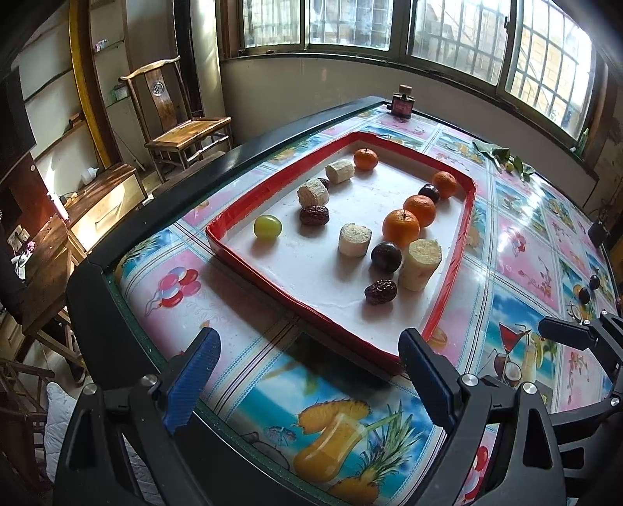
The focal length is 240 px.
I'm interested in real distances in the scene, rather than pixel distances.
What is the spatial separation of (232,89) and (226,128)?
0.609 metres

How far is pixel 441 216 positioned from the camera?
261mm

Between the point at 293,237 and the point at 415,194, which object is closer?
the point at 293,237

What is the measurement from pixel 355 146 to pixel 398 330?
0.987ft

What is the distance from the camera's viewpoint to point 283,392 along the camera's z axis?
143 mm

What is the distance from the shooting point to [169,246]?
0.224 m

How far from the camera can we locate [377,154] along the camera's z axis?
345 millimetres

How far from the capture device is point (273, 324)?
0.584ft

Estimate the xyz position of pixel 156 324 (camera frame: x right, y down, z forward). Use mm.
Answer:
(-128, 51, 168)

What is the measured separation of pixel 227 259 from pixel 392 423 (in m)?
0.182

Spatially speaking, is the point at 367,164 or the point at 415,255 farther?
the point at 367,164

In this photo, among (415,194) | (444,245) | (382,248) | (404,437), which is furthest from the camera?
(415,194)

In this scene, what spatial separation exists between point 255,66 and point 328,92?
24.91 inches

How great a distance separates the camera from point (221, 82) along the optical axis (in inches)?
55.21

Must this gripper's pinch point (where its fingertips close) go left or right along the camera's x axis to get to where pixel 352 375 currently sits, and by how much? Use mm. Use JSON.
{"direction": "right", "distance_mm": 31}

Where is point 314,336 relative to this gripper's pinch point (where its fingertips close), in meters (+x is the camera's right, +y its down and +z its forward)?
(0.004, 0.020, 0.043)

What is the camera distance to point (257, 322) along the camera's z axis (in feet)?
0.581

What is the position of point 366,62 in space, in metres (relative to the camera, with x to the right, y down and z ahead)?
(0.328, -1.141, 0.979)

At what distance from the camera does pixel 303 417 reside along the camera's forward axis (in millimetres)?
132

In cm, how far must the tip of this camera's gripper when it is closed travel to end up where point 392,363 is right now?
6.1

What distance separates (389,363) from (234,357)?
0.350 ft

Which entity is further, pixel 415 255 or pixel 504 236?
pixel 504 236

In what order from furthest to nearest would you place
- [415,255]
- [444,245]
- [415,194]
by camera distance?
1. [415,194]
2. [444,245]
3. [415,255]

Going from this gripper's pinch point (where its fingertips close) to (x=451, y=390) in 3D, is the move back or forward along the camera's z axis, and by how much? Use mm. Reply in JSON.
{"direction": "back", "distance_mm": 68}

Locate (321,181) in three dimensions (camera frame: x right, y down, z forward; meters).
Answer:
(0.014, -0.093, 0.265)

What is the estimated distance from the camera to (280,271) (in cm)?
21.0

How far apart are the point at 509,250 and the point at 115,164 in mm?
2169
